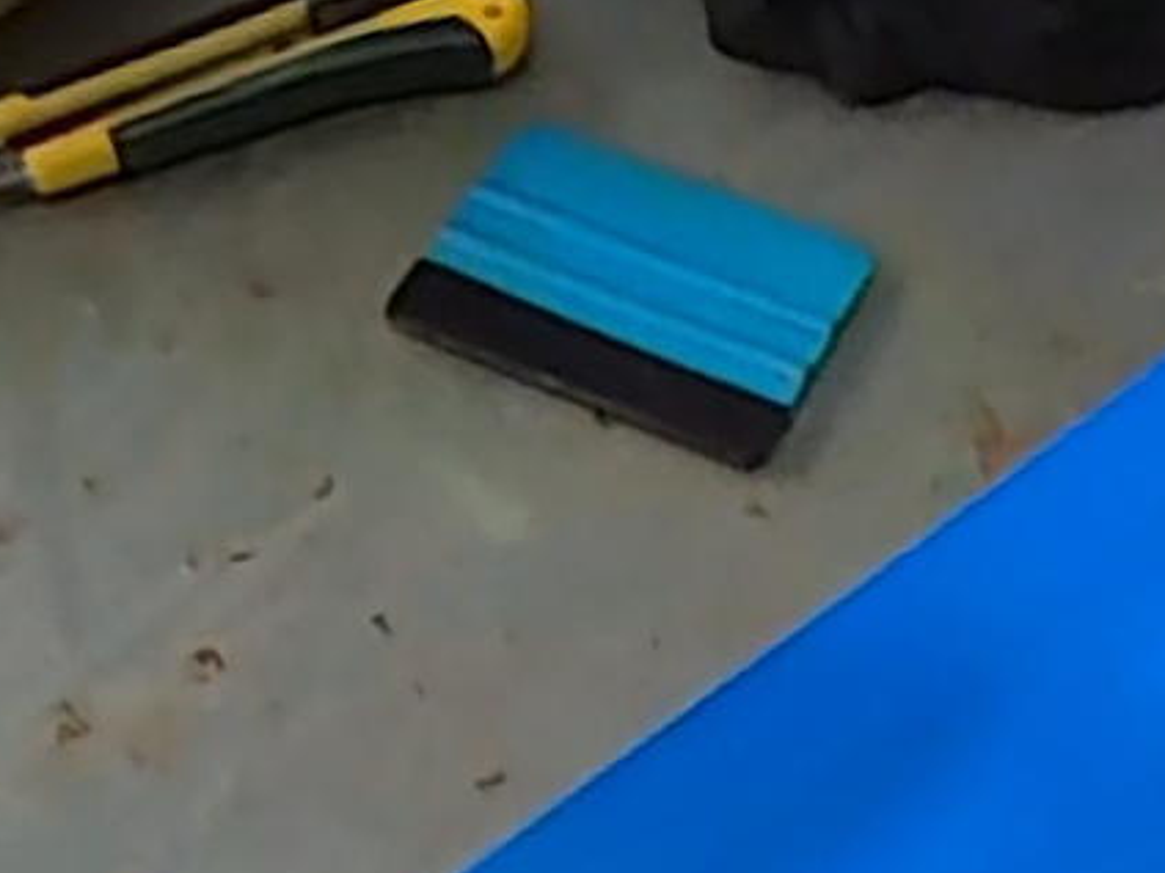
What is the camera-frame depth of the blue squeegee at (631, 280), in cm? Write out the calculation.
Edges: (447, 216), (827, 366)
Actual size across the view ≈ 9.7 cm
Apparent size = sqrt((827 - 447)^2 + (366 - 216)^2) = 409 px
Focal length ≈ 2170 px
Distance from the camera = focal length * actual size / apparent size = 2170 * 9.7 / 409 = 51.5 cm
